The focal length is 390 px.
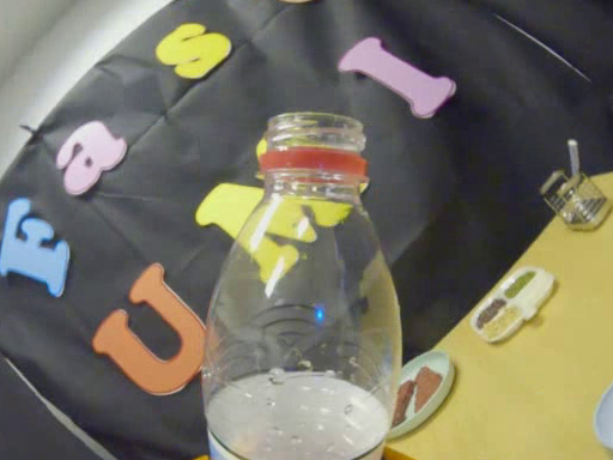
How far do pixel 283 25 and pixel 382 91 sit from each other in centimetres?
40.8

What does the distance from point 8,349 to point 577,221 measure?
1.504 metres

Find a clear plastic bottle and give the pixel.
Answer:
(295, 373)

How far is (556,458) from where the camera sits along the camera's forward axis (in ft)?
0.820

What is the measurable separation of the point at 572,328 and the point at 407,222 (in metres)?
0.473

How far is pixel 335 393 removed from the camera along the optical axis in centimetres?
9.0

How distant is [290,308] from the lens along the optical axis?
9.3cm

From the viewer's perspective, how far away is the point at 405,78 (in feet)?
2.990

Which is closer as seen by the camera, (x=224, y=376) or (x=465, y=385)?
(x=224, y=376)

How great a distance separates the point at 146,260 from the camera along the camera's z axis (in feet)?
3.061

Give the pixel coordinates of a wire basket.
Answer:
(576, 199)

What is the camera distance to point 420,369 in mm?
632

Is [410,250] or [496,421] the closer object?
[496,421]

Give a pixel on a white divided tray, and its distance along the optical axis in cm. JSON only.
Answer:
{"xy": [514, 303], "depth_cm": 54.7}

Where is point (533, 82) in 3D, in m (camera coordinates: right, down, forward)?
(0.603, -0.494, 0.864)

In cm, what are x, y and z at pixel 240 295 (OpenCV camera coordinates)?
(-1.7, 1.9, 9.8)

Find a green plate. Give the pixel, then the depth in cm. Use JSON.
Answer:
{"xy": [423, 391], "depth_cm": 55.6}

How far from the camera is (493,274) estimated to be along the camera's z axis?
79.2 centimetres

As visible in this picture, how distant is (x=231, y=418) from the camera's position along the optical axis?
9.0 cm

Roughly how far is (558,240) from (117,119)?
1178 millimetres

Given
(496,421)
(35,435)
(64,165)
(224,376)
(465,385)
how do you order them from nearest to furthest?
(224,376)
(496,421)
(465,385)
(35,435)
(64,165)
